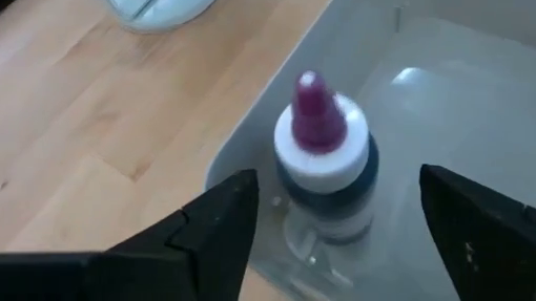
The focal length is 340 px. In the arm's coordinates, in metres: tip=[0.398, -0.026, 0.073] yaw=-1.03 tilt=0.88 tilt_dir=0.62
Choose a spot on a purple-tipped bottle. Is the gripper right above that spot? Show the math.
Purple-tipped bottle: at (322, 159)
Spot straight below the gripper: (336, 175)
Error right in the image ≈ -0.004 m
Error up in the image ≈ -0.002 m
Image right, in the arm's axes = (cos(yaw), sin(yaw)) = (cos(-1.03), sin(-1.03)) = (0.515, -0.857)
Image up, in the arm's axes = (-sin(yaw), cos(yaw)) = (0.857, 0.515)
Move = error right * image right + error up * image up = -0.004 * (0.515, -0.857) + (-0.002) * (0.857, 0.515) = (-0.004, 0.002) m
Target = tip + move = (0.398, -0.026) + (-0.004, 0.002) = (0.394, -0.024) m
Length of the move = sqrt((-0.004)^2 + 0.002^2) = 0.004 m
Lined up (within 0.02 m)? 0.004 < 0.02, so yes
